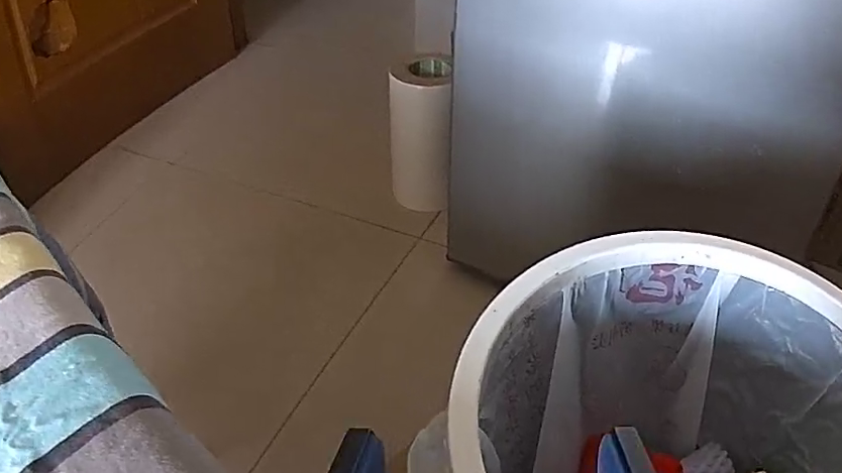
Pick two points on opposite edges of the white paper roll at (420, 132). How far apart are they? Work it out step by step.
Actual size ≈ 27.1 cm
Opposite edges: (420, 55), (420, 211)
Size in the image = 211 - 55 = 156 px
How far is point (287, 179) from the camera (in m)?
1.144
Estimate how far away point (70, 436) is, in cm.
17.5
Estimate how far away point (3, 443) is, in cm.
16.6
